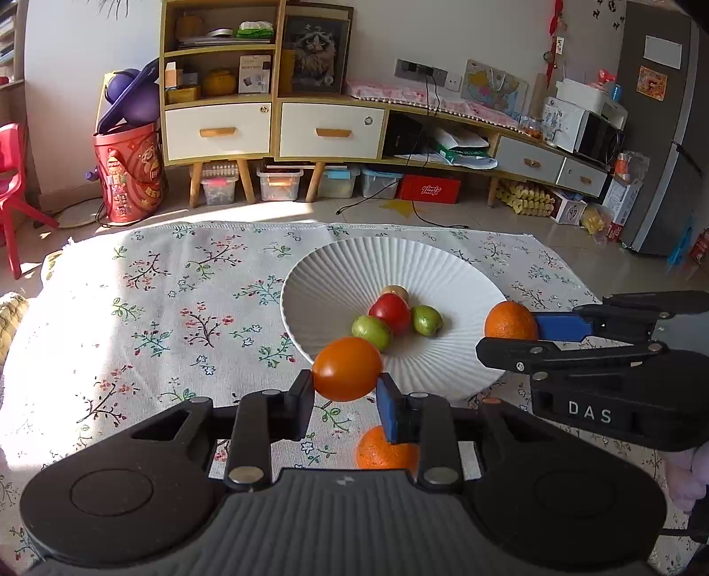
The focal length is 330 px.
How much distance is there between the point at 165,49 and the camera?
0.687 meters

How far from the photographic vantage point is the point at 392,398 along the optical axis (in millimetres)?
115

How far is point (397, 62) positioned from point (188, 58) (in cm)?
84.5

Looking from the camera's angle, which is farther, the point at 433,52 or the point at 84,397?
the point at 433,52

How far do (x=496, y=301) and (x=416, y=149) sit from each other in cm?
110.4

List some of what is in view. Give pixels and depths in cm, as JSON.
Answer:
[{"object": "cloth", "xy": [155, 284], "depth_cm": 31.2}, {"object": "tomato", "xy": [347, 369], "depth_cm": 14.7}]

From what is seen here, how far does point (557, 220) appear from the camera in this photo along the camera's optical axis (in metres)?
1.526

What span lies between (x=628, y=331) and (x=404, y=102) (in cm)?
119.8

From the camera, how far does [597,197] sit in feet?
4.970

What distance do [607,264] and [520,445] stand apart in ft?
6.188

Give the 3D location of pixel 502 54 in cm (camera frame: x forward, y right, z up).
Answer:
(113.5, 77.0, 121.8)

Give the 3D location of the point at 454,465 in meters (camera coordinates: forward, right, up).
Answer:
(0.063, 0.024, -0.035)

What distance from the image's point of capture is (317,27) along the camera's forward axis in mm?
931

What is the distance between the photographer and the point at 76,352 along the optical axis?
0.227 metres

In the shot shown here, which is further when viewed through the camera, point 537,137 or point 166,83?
point 537,137

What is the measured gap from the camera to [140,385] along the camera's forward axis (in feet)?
0.737

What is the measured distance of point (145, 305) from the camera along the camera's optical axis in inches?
11.32

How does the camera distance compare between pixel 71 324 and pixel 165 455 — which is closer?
pixel 165 455
